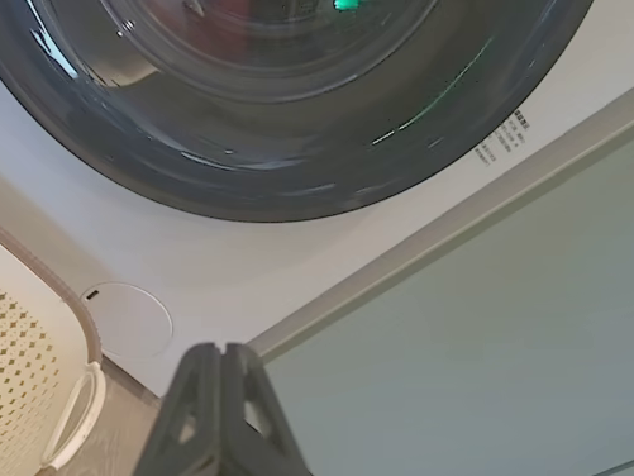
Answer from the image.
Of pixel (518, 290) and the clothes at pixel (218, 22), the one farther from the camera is pixel (518, 290).
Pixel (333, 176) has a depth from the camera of 53.2 cm.
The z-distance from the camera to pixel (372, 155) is 52.5 cm.
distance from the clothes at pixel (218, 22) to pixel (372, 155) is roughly 16.8 cm
